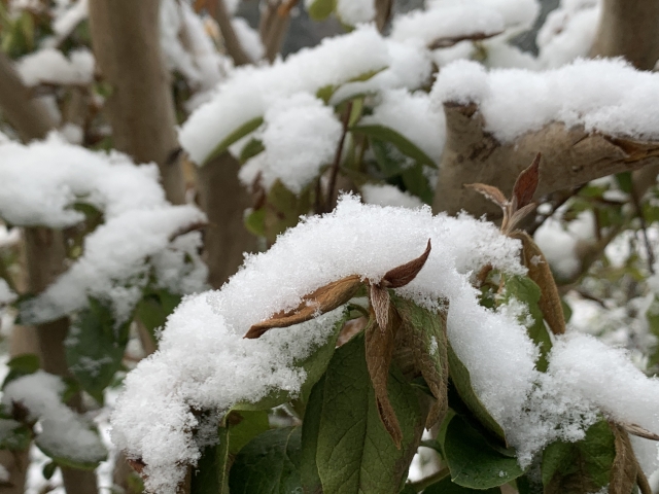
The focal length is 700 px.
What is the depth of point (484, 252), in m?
0.306
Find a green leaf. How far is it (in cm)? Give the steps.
Position in the image: (96, 348)
Opposite edges: (93, 396), (99, 302)
Span in the image = √((99 - 93)² + (396 - 302)²) = 94 px
True span ≈ 5.8 cm
Distance = focal length · true span / span in the image = 700 · 5.8 / 94 = 43.2 cm
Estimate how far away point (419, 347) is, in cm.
24.7
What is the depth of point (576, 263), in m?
0.561
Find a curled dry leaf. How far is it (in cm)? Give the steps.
Position in the image: (381, 369)
Opposite edges: (389, 306), (396, 447)
Span in the image = √((396 - 389)² + (447 - 306)²) = 141 px
True span ≈ 5.0 cm
Distance = focal length · true span / span in the image = 700 · 5.0 / 141 = 24.8 cm
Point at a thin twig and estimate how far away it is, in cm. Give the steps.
Position in the image: (338, 160)
Opposite edges: (326, 212), (350, 101)
Span in the image = √((350 - 326)² + (212 - 101)²) = 114 px
True span ≈ 6.8 cm
Distance = focal length · true span / span in the image = 700 · 6.8 / 114 = 41.8 cm
